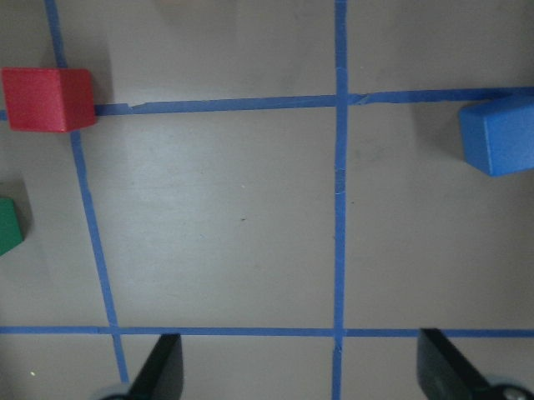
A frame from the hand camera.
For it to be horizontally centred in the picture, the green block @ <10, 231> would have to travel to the right.
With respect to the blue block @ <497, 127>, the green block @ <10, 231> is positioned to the left in the frame.
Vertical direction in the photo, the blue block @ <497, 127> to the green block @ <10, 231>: down.
